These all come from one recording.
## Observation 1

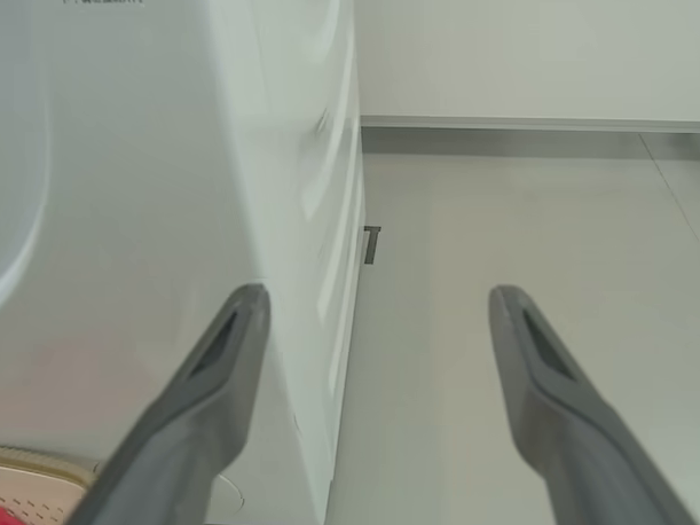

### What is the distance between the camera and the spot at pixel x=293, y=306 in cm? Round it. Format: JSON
{"result_cm": 31}

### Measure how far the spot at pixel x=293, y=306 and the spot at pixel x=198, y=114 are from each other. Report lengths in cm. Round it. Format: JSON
{"result_cm": 14}

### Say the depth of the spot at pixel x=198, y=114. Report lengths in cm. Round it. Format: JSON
{"result_cm": 20}

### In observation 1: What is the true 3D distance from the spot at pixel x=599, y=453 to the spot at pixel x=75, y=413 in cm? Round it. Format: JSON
{"result_cm": 33}

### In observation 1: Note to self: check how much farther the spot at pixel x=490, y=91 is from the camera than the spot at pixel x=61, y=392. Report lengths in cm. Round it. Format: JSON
{"result_cm": 48}

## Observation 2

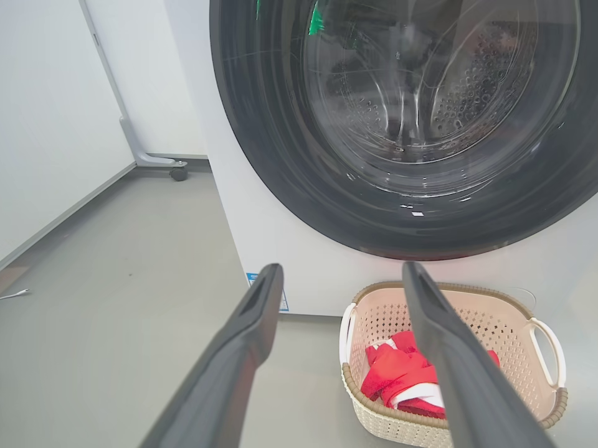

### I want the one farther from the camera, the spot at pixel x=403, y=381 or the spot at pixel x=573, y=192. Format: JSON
{"result": "spot at pixel x=403, y=381"}

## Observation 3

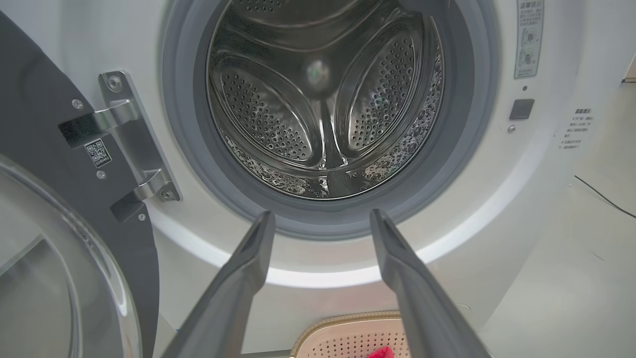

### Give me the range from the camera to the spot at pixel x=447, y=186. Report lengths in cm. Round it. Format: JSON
{"result_cm": 28}

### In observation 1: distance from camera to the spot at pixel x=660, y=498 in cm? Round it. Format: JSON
{"result_cm": 6}

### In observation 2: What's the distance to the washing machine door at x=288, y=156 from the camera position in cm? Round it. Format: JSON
{"result_cm": 37}

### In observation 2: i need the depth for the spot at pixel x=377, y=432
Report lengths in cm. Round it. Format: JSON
{"result_cm": 36}

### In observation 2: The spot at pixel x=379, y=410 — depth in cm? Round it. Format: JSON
{"result_cm": 32}

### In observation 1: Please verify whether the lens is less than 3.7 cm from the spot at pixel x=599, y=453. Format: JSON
{"result": false}

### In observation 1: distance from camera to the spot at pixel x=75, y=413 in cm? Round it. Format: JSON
{"result_cm": 33}

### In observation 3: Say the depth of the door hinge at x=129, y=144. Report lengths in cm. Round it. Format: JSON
{"result_cm": 21}

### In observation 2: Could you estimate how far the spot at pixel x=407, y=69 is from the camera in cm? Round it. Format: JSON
{"result_cm": 34}

